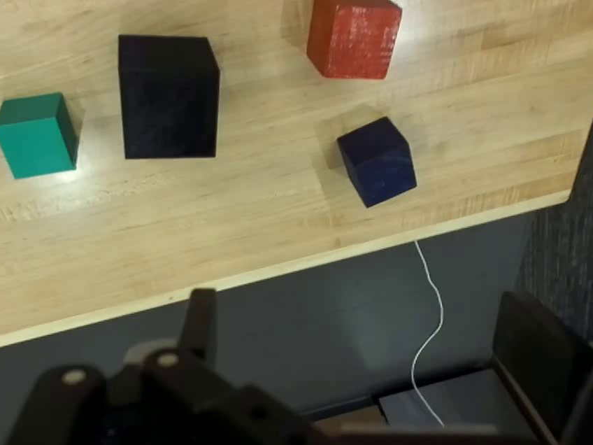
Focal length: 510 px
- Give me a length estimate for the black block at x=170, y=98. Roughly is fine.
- 4 inches
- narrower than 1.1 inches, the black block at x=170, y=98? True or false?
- false
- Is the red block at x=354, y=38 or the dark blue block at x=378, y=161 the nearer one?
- the red block
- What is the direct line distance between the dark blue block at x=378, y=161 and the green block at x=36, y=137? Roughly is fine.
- 11 inches
